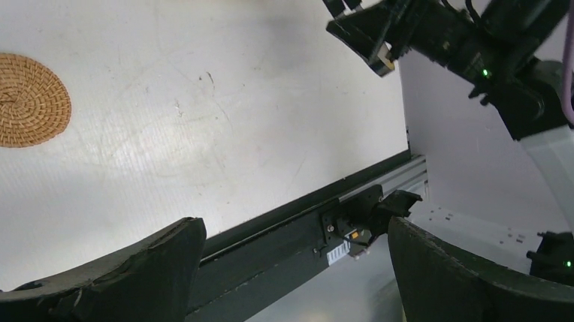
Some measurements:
(1) Along the tool's pointing axis, how far past the tip is the woven coaster at [22, 97]? Use inches.
Solution: 8.2 inches
(2) Where is the woven coaster at [22, 97] left-right relative to the gripper fingers, and how far? Use inches.
Solution: 11.6 inches to the left
